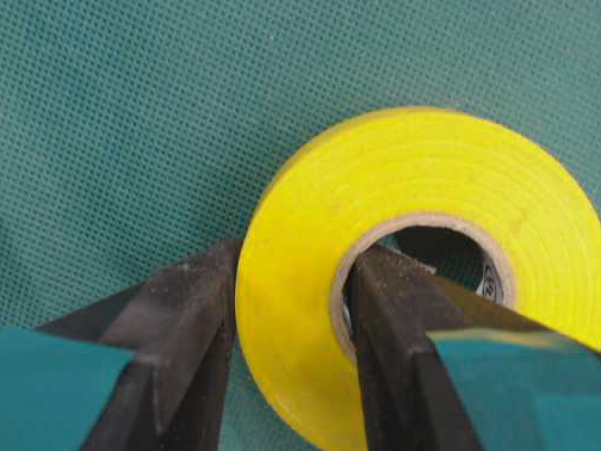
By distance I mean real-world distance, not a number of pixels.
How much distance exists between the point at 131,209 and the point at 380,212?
6.0cm

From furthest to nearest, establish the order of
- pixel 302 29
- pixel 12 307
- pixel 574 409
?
pixel 302 29, pixel 12 307, pixel 574 409

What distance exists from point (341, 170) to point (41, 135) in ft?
0.229

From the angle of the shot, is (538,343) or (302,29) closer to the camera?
(538,343)

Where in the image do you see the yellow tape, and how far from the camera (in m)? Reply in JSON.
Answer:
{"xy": [423, 209], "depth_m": 0.131}

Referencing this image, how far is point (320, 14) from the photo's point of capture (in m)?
0.156

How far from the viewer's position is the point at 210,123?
0.526 ft

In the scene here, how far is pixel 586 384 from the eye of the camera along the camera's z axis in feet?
0.304

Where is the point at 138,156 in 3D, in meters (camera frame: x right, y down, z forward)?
(-0.035, -0.015, 0.162)

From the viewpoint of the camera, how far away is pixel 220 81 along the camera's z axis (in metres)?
0.159

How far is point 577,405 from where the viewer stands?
0.087 m

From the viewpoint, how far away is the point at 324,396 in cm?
14.1

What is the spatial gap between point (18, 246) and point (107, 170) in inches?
1.05

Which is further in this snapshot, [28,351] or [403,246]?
[403,246]

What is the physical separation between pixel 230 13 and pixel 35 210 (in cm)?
6.0

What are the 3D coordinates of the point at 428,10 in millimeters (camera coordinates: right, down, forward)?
(26, -44, 156)

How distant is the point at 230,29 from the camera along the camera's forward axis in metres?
0.156

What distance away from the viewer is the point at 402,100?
0.160m
